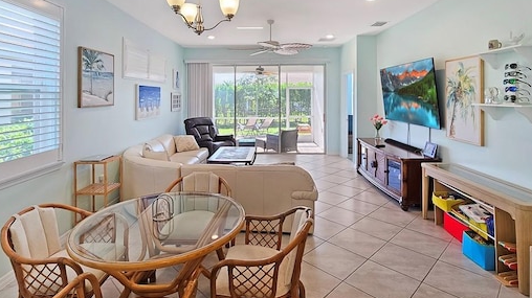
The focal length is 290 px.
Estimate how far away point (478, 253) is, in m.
2.56
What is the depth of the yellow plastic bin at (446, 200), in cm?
328.1
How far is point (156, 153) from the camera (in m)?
4.12
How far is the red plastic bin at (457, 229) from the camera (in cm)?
313.1
